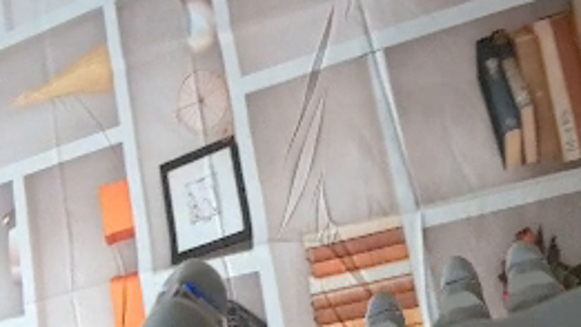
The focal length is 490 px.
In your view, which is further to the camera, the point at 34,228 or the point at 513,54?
the point at 34,228

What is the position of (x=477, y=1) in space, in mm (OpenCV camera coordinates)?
(186, -146, 480)

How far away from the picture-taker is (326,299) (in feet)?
1.608

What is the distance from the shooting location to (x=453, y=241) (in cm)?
45.9

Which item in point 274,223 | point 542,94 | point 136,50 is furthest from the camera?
point 136,50

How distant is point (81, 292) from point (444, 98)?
0.450 metres

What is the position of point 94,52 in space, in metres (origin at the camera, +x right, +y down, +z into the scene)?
(-0.230, -0.120, 0.634)

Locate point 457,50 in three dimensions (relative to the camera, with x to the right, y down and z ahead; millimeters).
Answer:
(166, -102, 480)

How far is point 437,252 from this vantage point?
462 millimetres

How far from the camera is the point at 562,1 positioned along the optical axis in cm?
45.7

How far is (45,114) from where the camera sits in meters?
0.648

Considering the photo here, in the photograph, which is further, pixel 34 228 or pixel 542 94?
pixel 34 228

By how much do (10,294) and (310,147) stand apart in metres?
0.405

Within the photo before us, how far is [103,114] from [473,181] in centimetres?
42.8

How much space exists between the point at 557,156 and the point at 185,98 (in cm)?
39.4

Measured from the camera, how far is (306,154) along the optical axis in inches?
20.38

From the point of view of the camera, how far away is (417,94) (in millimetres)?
487

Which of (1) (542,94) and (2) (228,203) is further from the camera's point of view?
(2) (228,203)

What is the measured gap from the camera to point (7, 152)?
2.168 ft

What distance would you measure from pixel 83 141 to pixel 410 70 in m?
0.391

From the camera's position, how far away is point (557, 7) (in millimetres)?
457

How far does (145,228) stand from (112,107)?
0.461ft

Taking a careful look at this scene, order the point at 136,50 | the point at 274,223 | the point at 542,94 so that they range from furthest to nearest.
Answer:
the point at 136,50 > the point at 274,223 > the point at 542,94
